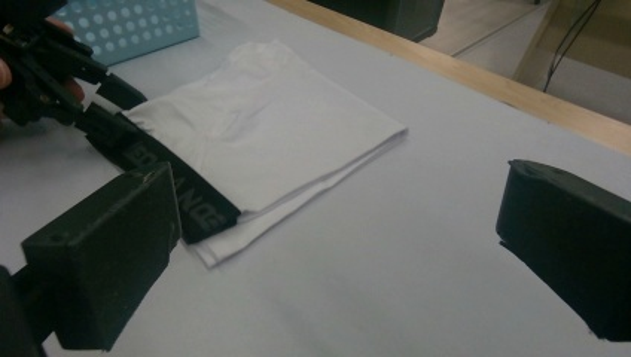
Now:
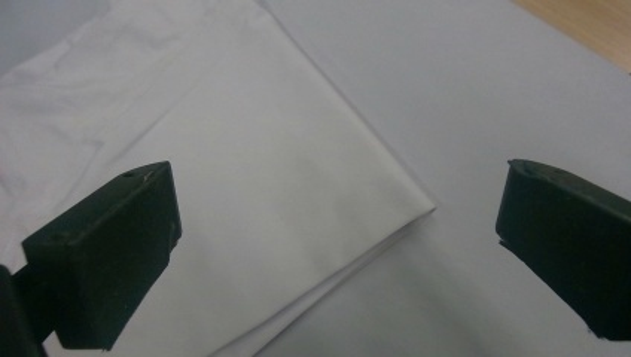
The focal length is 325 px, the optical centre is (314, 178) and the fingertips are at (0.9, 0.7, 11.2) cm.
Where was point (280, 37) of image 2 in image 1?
[322, 77]
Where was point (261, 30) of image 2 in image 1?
[312, 74]
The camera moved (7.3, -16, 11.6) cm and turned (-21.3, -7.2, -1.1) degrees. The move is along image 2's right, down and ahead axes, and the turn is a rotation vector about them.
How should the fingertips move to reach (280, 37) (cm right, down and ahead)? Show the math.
Same point in image 1: (322, 77)
Lens distortion: small
Corrected for the turn = (322, 77) rotated by (21.3, 7.2, 1.1) degrees = (374, -83)
Shift in y = -83 - 37 = -120 px
Pixels from centre = -83 - 178 = -261 px
Depth = (focal length × move down - pixels from centre × move ahead) / shift = (325 × (-16) - (-261) × 11.6) / (-120) = (-5200 - (-3027.6)) / (-120) = -2172.4 / (-120) = 18.1 cm
Right of the camera = (x - centre x) × depth / focal length = (280 - 314) × 18.1 / 325 = -1.9 cm
Down from the camera = (y - centre y) × depth / focal length = (37 - 178) × 18.1 / 325 = -7.9 cm
From the fingertips = (right, down, depth) - fingertips = (-1.9, -7.9, 18.1) - (0.9, 0.7, 11.2) = (-2.8, -8.6, 6.9) cm
Would closing now pinch that exact spot? no
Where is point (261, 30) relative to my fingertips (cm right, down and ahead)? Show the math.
Same point in image 1: (312, 74)
Lens distortion: small
Corrected for the turn = (312, 74) rotated by (21.3, 7.2, 1.1) degrees = (362, -87)
Shift in y = -87 - 30 = -117 px
Pixels from centre = -87 - 178 = -265 px
Depth = (focal length × move down - pixels from centre × move ahead) / shift = (325 × (-16) - (-265) × 11.6) / (-117) = (-5200 - (-3074)) / (-117) = -2126 / (-117) = 18.2 cm
Right of the camera = (x - centre x) × depth / focal length = (261 - 314) × 18.2 / 325 = -3.0 cm
Down from the camera = (y - centre y) × depth / focal length = (30 - 178) × 18.2 / 325 = -8.3 cm
From the fingertips = (right, down, depth) - fingertips = (-3.0, -8.3, 18.2) - (0.9, 0.7, 11.2) = (-3.9, -9.0, 7.0) cm
Would closing now pinch that exact spot? no
